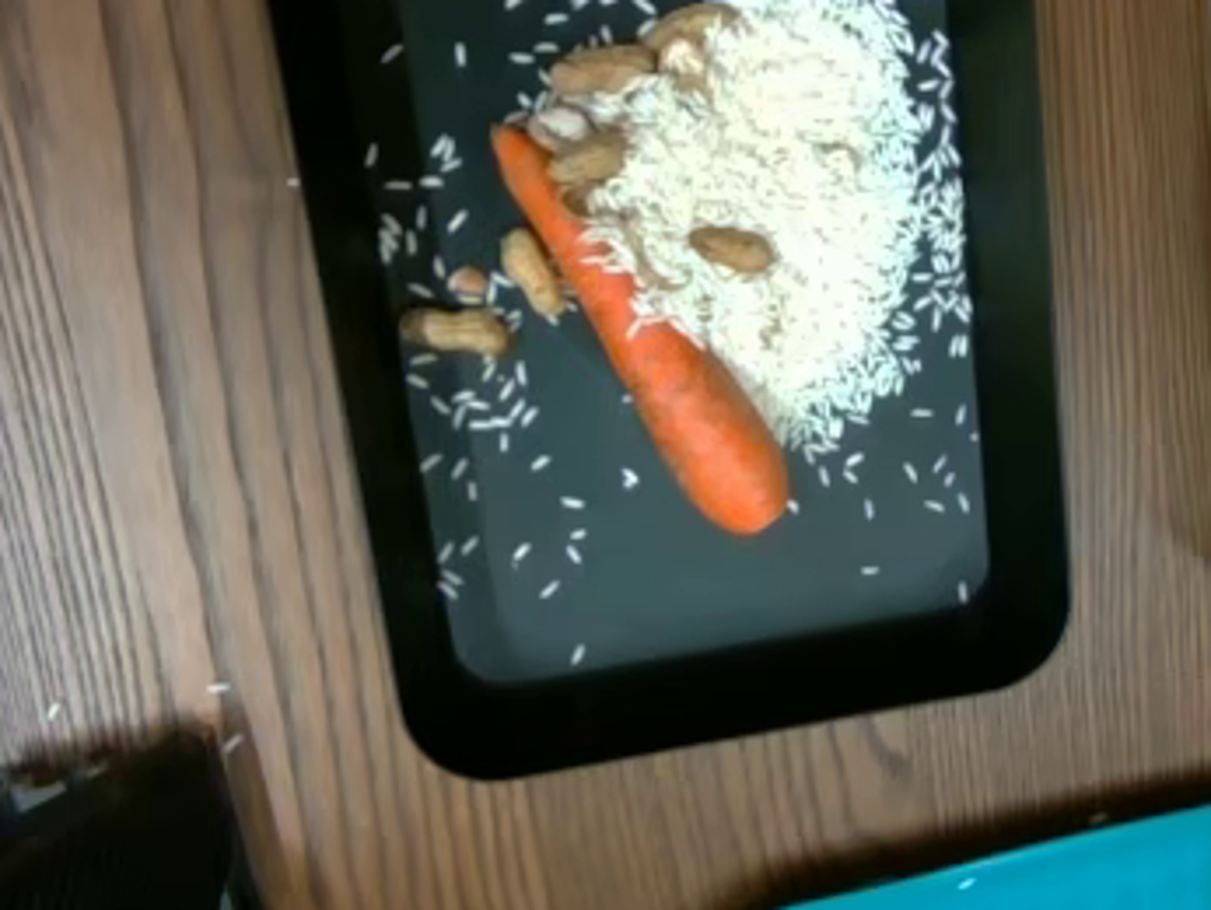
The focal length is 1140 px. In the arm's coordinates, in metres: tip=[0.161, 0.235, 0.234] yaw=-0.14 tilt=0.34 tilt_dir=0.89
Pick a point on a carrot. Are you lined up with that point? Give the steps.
Carrot: pixel (715, 442)
Where the gripper would land: (616, 389)
Gap right in the image ≈ 0.026 m
Gap up in the image ≈ -0.012 m
Image right, in the arm's axes = (cos(yaw), sin(yaw)) = (cos(-0.14), sin(-0.14)) = (0.990, -0.140)
Image up, in the arm's axes = (-sin(yaw), cos(yaw)) = (0.140, 0.990)
Move = gap right · image right + gap up · image up = 0.026 · (0.990, -0.140) + (-0.012) · (0.140, 0.990) = (0.024, -0.016) m
Goal = tip + move = (0.161, 0.235) + (0.024, -0.016) = (0.185, 0.219) m
Distance to move = √(0.024² + (-0.016)²) = 0.029 m
Lined up (within 0.02 m)? 0.029 ≥ 0.02, so no
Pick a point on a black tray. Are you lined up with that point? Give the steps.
Black tray: pixel (708, 635)
Where the gripper would land: (616, 389)
Gap right in the image ≈ 0.028 m
Gap up in the image ≈ -0.077 m
Image right, in the arm's axes = (cos(yaw), sin(yaw)) = (cos(-0.14), sin(-0.14)) = (0.990, -0.140)
Image up, in the arm's axes = (-sin(yaw), cos(yaw)) = (0.140, 0.990)
Move = gap right · image right + gap up · image up = 0.028 · (0.990, -0.140) + (-0.077) · (0.140, 0.990) = (0.017, -0.080) m
Goal = tip + move = (0.161, 0.235) + (0.017, -0.080) = (0.178, 0.155) m
Distance to move = √(0.017² + (-0.080)²) = 0.082 m
Lined up (within 0.02 m)? 0.082 ≥ 0.02, so no
